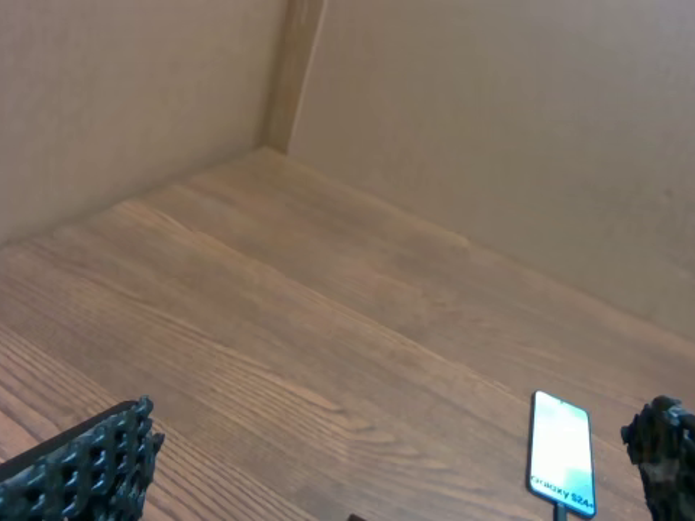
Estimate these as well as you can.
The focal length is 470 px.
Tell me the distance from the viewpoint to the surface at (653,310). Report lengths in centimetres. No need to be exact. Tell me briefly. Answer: Depth: 85 centimeters.
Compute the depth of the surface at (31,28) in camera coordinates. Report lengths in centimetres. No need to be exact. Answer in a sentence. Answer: It's 53 centimeters away.
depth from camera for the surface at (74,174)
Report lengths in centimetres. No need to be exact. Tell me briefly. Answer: Maybe 66 centimeters.
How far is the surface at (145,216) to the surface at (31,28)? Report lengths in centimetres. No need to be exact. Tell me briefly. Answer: roughly 27 centimeters
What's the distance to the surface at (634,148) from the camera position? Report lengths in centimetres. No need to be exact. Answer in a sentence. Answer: Its depth is about 76 centimeters.
